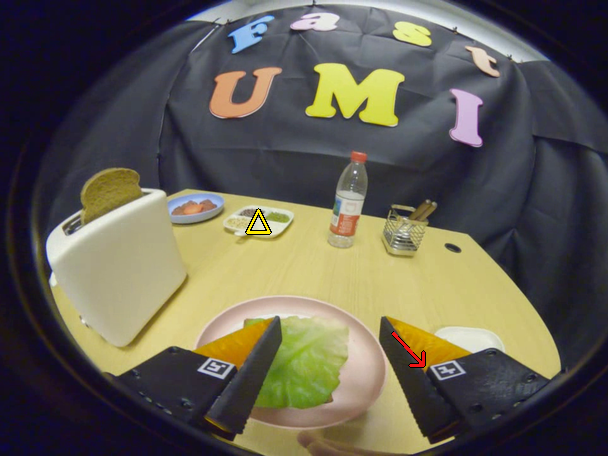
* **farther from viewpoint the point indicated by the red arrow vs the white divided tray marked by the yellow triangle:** The white divided tray marked by the yellow triangle.
